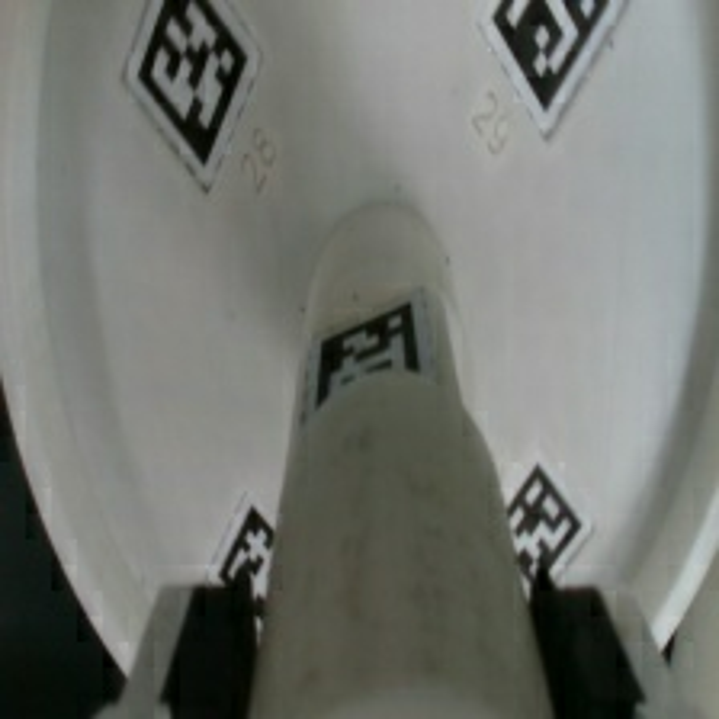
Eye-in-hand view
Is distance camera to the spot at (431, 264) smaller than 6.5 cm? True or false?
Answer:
False.
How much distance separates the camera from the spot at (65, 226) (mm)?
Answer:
Around 137 mm.
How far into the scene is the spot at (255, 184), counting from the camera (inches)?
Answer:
Around 5.3 in.
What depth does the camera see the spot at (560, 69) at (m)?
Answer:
Around 0.127 m.
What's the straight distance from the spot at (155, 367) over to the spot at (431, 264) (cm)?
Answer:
Around 8.2 cm.
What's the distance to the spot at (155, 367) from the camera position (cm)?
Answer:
Around 14.9 cm.
